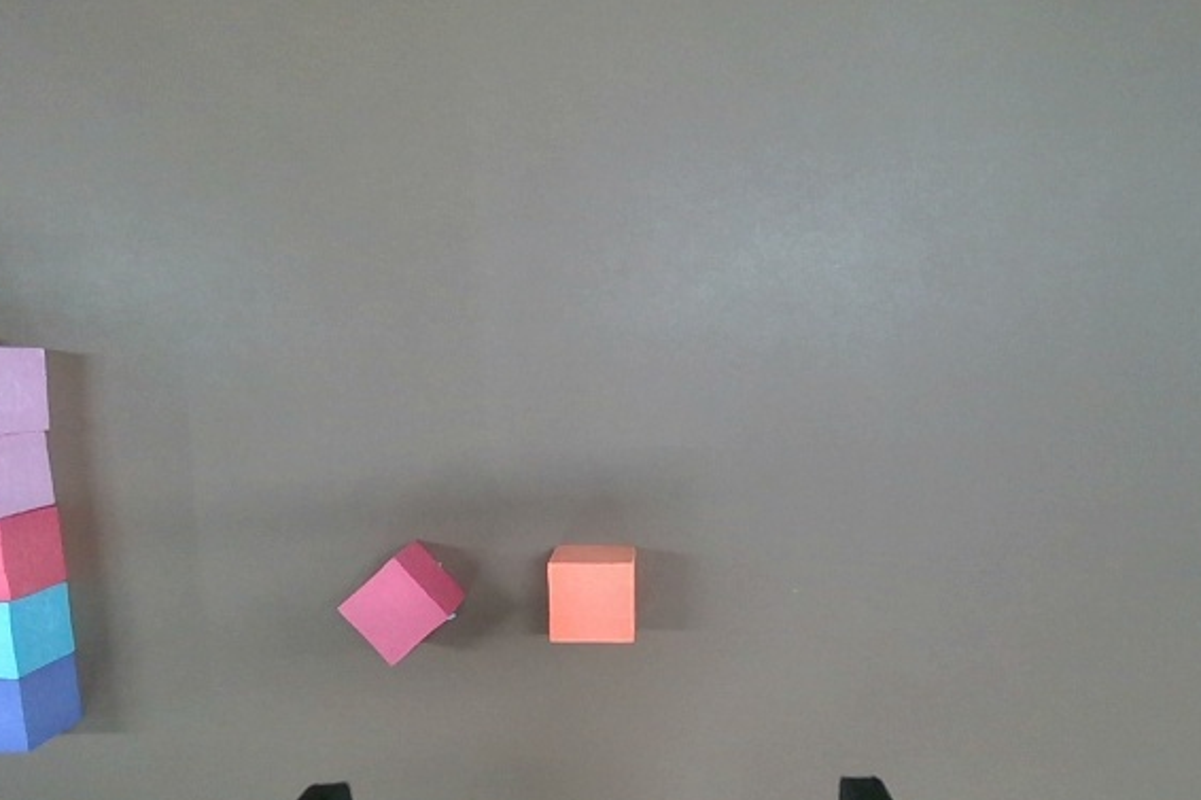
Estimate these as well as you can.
Drag the pink block @ (404, 603) horizontally toward the nearest side edge of the frame. Which of its sides is at the back, left or right?
right
If the arm is centered on the pink cube @ (7, 380) and needs to be centered on the orange cube @ (593, 578), does it move right or left in the camera view?
right
A guess about which side of the pink cube @ (7, 380) the pink block @ (404, 603) is on turned out incorrect. Which side was guessed, right or left?
left
From the viewpoint of someone standing in front of the camera but facing away from the lens, on which side, left or right, does the orange cube @ (593, 578) sit relative to the light blue block @ (22, 635)?
right
